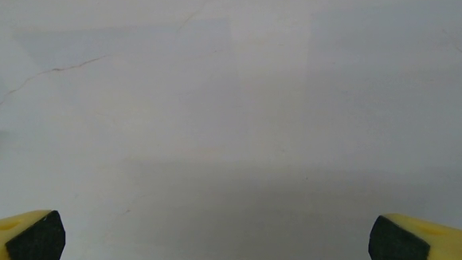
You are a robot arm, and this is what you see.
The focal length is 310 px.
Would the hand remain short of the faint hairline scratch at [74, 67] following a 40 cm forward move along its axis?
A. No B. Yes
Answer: A.
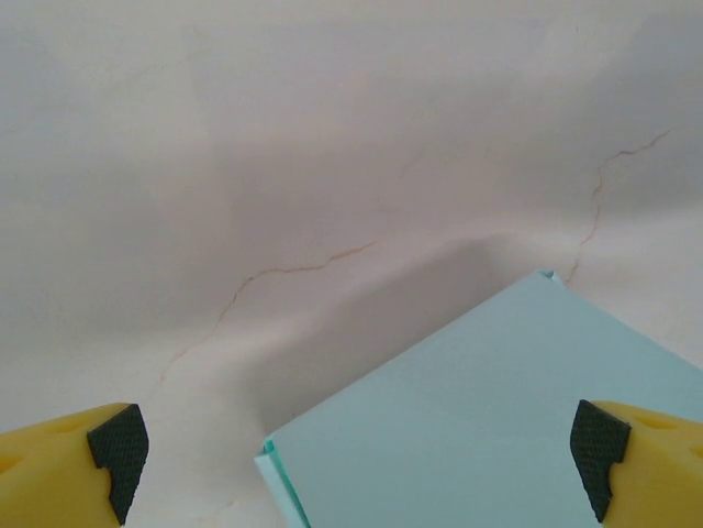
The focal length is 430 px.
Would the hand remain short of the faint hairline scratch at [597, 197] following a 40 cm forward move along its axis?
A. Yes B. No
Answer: B.
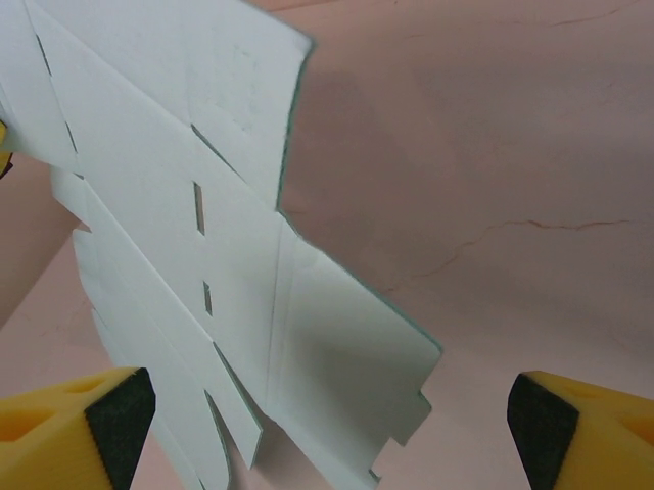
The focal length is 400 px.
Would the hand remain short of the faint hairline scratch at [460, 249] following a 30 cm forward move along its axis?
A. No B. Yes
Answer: A.
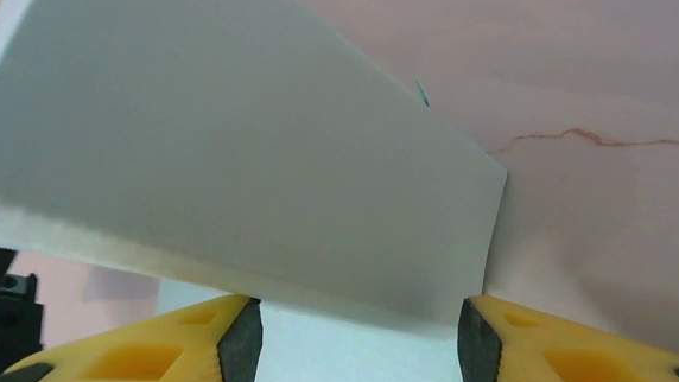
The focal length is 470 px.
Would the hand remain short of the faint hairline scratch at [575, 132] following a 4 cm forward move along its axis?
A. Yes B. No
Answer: B.
